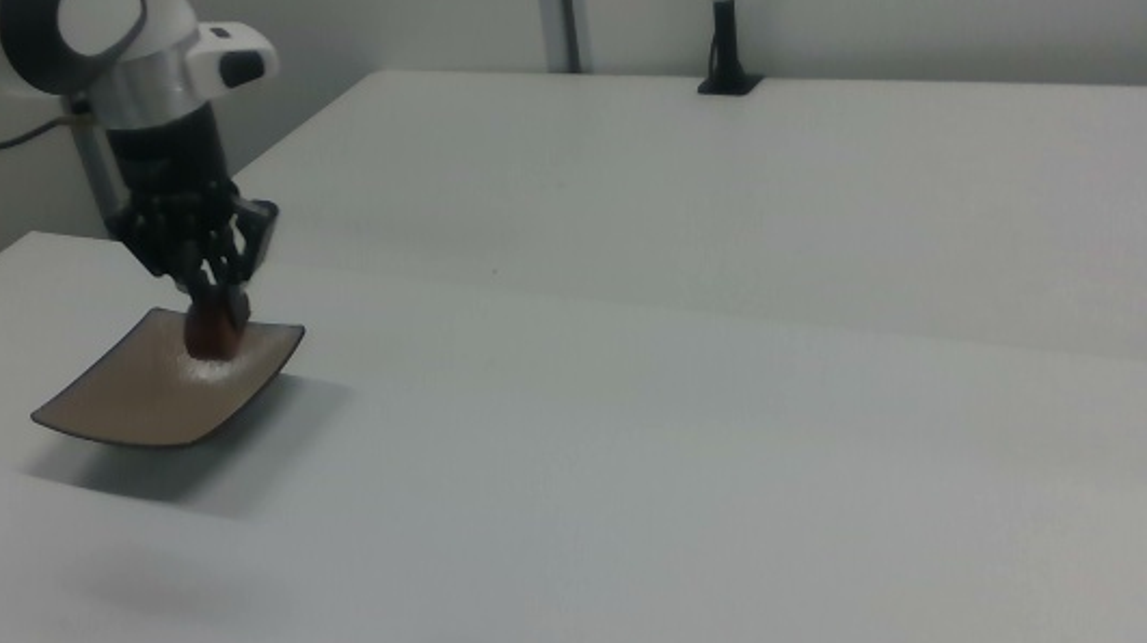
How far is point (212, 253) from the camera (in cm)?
95.5
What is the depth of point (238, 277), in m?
0.968
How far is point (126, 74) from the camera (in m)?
0.852
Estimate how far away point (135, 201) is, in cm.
95.6
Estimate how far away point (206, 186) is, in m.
0.929
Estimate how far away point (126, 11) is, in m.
0.794
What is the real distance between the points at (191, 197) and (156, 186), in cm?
3.5
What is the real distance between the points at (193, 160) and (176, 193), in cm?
2.6
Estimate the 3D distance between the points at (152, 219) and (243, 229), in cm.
6.8
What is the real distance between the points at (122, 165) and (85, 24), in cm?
15.6
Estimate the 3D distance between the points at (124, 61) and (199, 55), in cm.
5.2
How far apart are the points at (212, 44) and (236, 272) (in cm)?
17.1
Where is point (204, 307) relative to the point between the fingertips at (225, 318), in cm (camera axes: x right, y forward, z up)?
-1.5, -0.9, 0.8
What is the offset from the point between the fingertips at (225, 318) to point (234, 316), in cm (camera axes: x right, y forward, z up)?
1.0, -1.9, 0.1
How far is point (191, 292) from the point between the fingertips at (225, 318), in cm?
3.6
